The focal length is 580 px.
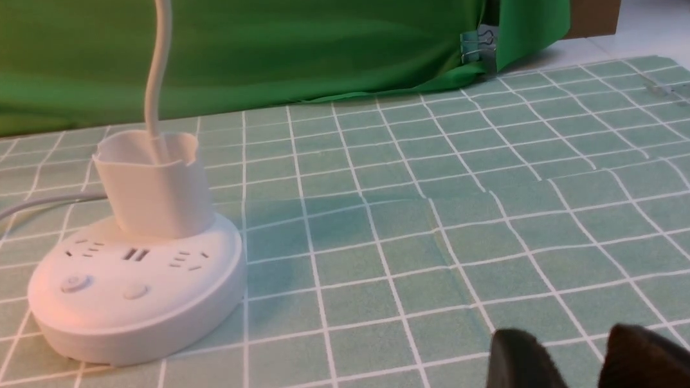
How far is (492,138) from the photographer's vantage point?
54.4cm

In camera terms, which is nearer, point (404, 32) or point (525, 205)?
point (525, 205)

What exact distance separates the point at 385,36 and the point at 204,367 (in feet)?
1.371

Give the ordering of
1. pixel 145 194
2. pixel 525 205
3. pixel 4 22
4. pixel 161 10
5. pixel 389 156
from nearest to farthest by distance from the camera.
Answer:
pixel 161 10, pixel 145 194, pixel 525 205, pixel 389 156, pixel 4 22

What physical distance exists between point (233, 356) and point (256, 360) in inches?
0.57

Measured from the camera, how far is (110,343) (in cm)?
32.5

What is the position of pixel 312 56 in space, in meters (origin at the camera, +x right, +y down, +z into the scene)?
(-0.035, -0.147, 0.629)

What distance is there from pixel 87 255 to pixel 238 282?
10.1cm

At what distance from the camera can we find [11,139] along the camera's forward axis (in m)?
0.616

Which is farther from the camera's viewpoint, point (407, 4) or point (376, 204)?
point (407, 4)

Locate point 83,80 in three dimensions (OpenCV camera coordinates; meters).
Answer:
(-0.276, -0.120, 0.623)

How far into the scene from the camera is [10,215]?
1.599 ft

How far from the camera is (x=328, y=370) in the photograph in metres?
0.324

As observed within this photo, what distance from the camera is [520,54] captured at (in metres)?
0.676

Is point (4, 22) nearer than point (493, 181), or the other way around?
point (493, 181)

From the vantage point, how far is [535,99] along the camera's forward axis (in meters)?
0.608

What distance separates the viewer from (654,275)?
37.2 cm

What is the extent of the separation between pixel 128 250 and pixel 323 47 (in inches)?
13.11

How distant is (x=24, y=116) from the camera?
623 millimetres

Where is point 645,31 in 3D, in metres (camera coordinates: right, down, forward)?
(0.387, -0.210, 0.765)

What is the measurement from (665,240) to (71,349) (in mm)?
388

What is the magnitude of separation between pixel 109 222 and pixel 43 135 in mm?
270

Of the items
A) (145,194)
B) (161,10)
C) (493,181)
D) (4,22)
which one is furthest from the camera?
(4,22)
